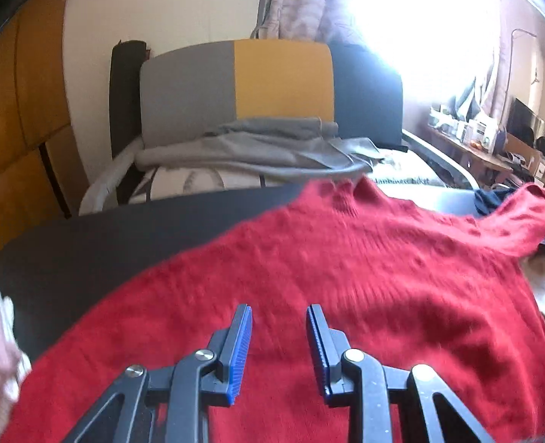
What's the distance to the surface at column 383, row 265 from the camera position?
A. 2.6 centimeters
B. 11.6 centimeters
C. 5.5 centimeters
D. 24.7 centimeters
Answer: D
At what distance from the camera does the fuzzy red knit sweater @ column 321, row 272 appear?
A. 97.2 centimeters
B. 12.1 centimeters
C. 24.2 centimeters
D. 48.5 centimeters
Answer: C
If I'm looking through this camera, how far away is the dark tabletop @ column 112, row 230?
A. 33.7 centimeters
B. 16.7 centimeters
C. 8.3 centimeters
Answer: A
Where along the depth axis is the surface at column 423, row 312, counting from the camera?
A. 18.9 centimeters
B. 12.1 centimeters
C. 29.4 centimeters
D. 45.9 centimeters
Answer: A
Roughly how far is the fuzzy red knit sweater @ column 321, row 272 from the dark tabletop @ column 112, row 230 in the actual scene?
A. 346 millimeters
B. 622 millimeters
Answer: A
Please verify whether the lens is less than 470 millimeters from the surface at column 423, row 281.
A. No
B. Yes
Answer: B
